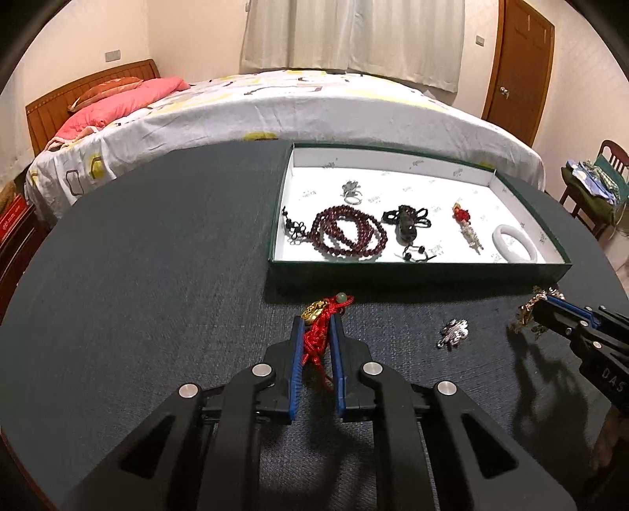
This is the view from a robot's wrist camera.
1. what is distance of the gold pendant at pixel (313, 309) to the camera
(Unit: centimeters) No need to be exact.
~13 cm
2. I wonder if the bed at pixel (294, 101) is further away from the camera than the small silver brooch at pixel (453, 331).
yes
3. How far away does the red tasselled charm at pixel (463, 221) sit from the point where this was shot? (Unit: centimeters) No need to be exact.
~23 cm
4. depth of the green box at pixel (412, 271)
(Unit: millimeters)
~152 mm
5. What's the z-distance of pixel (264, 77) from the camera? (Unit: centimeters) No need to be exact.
~95 cm
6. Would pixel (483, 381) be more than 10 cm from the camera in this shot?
yes
